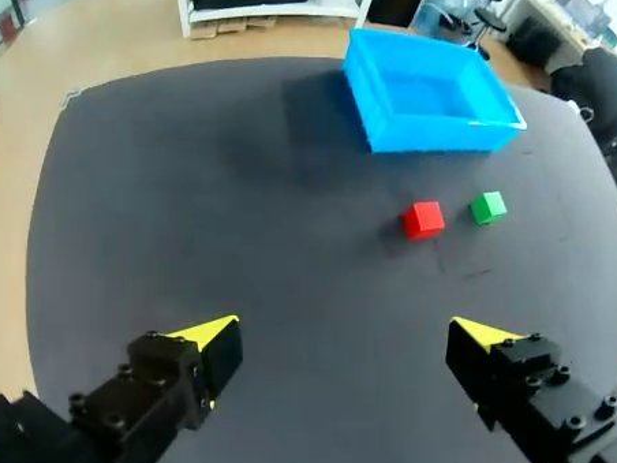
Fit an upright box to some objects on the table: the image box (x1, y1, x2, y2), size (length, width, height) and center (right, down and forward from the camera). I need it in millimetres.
- red cube: [403, 201, 445, 240], [34, 33, 29], [119, -9, 284] mm
- green cube: [471, 191, 506, 225], [33, 32, 30], [215, -23, 300] mm

